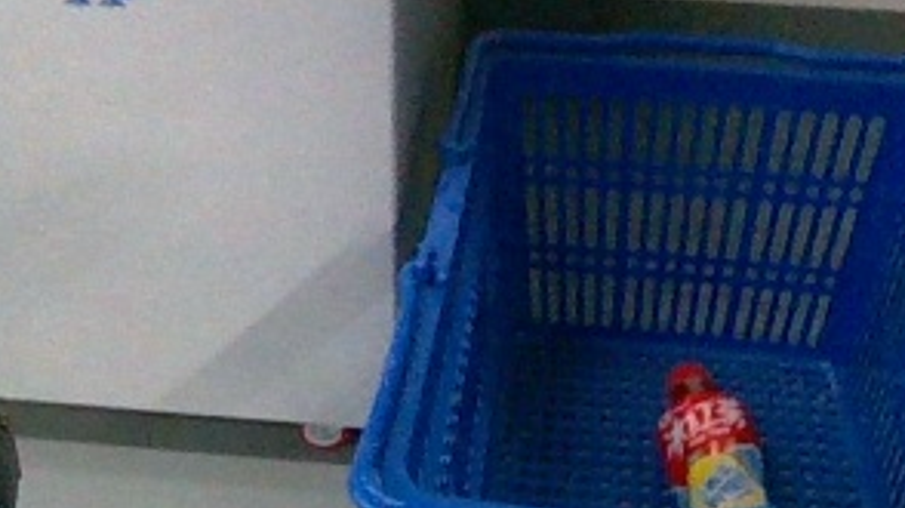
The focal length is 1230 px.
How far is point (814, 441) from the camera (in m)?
0.851
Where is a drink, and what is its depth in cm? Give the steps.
Location: (718, 451)
Edges: (667, 467), (759, 441)
Size in the image = sqrt((759 - 667)^2 + (467 - 441)^2) = 96 px
Real size: about 6.0 cm
Distance from the camera = focal length * real size / size in the image = 1230 * 6.0 / 96 = 76.9 cm
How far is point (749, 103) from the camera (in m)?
0.836
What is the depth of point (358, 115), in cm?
66.8
